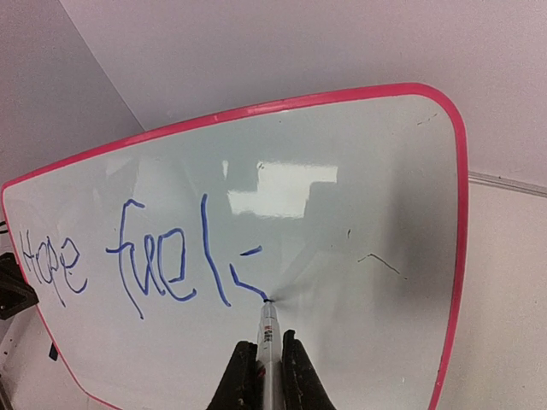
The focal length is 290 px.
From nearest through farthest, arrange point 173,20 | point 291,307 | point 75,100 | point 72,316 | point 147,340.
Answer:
point 291,307
point 147,340
point 72,316
point 173,20
point 75,100

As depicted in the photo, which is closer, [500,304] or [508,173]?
[500,304]

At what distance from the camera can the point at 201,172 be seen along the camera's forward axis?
156mm

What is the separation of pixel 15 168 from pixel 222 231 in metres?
0.634

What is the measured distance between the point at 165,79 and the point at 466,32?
543mm

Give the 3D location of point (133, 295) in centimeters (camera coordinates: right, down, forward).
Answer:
(-10.0, 6.7, 19.8)

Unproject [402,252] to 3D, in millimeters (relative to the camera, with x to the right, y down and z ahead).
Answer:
(67, 24, 136)

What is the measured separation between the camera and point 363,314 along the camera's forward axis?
15.0 centimetres

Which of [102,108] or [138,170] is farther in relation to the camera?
[102,108]

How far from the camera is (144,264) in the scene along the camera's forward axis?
0.610ft

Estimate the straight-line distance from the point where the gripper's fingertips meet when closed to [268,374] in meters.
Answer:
0.022

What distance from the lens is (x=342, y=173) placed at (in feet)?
0.446

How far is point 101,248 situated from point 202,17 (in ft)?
1.250

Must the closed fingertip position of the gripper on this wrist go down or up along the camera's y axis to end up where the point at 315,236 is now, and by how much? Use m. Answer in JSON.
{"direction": "up", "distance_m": 0.035}

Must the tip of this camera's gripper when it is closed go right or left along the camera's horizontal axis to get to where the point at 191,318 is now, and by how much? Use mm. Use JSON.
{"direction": "left", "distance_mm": 54}

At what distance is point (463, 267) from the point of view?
0.416 ft

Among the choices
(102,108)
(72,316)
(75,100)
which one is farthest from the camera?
(102,108)

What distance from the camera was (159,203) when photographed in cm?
17.0

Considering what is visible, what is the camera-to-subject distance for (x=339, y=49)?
346mm

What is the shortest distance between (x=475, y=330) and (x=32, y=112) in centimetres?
86.8

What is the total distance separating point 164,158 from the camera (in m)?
0.161

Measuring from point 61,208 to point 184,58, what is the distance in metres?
0.392

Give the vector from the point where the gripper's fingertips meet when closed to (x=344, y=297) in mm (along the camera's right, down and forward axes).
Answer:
(39, -1, 57)

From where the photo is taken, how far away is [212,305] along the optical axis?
0.582ft

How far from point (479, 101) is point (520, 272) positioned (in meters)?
0.221

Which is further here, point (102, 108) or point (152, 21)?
point (102, 108)

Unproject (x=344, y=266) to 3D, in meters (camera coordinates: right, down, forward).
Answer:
(0.039, 0.031, 0.146)
